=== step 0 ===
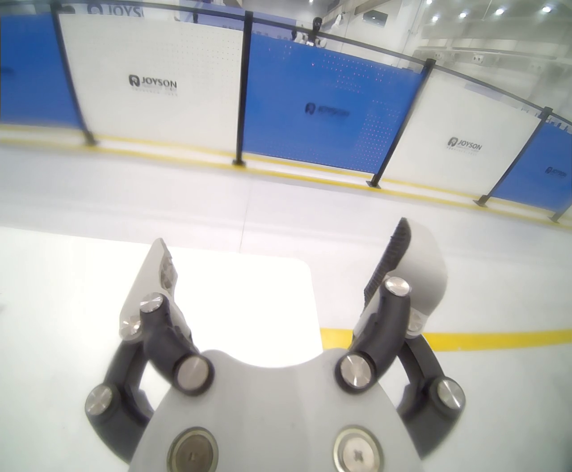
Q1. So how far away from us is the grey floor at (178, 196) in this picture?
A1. It's about 5.2 feet away.

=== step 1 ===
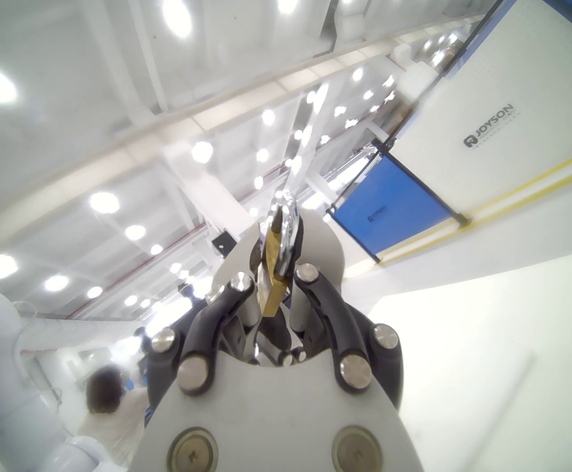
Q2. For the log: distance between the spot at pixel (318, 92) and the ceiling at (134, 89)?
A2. The distance is about 9.4 feet.

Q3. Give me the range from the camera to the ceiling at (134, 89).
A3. The ceiling at (134, 89) sits about 7.4 feet away.

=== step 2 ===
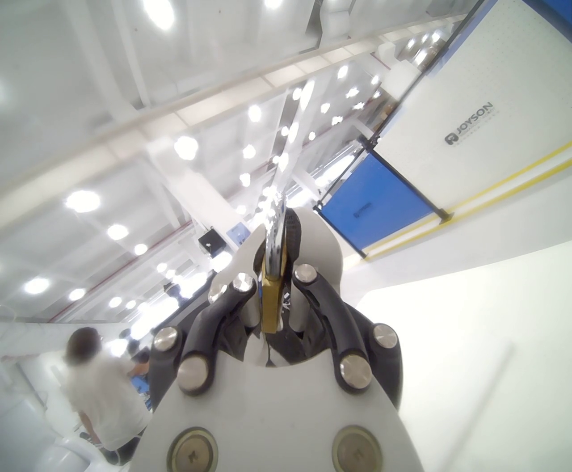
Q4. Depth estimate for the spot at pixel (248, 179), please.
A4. It's 15.8 feet away.

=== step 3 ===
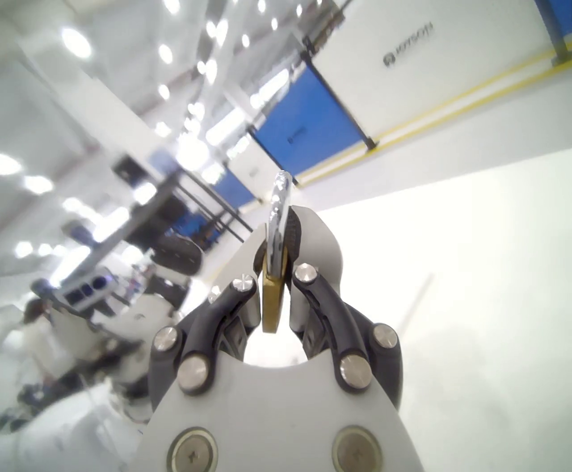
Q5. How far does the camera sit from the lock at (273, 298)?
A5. 0.3 feet or so.

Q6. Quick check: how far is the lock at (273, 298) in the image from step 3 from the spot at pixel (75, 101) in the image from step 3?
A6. The distance is about 9.7 feet.

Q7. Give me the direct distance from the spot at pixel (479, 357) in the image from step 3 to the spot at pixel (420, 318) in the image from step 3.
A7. Roughly 0.2 feet.

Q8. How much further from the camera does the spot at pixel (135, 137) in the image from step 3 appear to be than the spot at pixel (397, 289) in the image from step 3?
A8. 6.8 feet.

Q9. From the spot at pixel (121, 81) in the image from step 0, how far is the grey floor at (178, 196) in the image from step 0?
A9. 3.7 feet

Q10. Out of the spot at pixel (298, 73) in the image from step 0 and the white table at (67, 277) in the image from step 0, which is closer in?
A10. The white table at (67, 277) in the image from step 0 is nearer the lens.

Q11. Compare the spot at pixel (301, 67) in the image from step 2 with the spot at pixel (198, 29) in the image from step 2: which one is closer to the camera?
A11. That's the spot at pixel (198, 29) in the image from step 2.

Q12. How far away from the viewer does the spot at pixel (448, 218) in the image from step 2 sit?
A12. About 6.8 feet.

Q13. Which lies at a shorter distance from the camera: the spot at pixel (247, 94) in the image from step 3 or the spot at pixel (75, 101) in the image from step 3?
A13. Closer: the spot at pixel (75, 101) in the image from step 3

